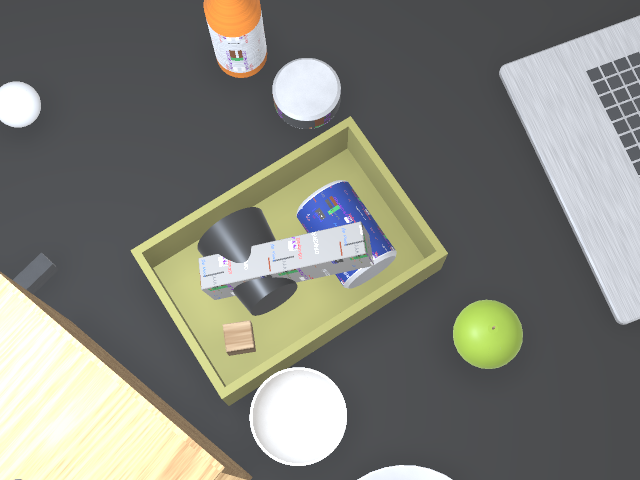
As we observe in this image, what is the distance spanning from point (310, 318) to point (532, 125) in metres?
0.366

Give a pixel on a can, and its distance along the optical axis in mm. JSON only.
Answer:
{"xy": [306, 93], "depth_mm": 1178}

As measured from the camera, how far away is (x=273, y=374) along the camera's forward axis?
1.086 metres

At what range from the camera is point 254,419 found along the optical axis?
108.0 cm

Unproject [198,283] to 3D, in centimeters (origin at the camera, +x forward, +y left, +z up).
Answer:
(114.9, 14.6, -5.2)

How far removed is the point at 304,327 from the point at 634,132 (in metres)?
0.474

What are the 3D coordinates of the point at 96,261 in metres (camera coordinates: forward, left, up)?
(1.161, 0.272, -0.026)

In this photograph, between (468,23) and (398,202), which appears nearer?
(398,202)

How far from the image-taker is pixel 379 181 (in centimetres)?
113.9

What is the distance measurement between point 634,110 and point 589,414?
38.2 cm

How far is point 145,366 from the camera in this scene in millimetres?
1126

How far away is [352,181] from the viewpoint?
118.1 centimetres

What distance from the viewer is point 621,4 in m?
1.244

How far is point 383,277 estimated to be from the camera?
114.8 centimetres

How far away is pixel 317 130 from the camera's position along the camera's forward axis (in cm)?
120.3

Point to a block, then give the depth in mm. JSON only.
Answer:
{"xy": [36, 274], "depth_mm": 1129}

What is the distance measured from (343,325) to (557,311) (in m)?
0.260

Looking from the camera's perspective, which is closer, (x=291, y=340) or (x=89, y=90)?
(x=291, y=340)

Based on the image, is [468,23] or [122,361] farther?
[468,23]
